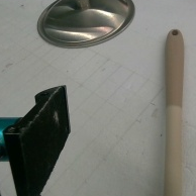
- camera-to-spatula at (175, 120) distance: 18 centimetres
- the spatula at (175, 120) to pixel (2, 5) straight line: 37 centimetres
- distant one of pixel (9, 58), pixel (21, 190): Pixel (9, 58)
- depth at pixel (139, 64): 25 centimetres
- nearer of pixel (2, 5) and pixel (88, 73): Pixel (88, 73)
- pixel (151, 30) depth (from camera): 28 centimetres
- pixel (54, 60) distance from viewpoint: 29 centimetres
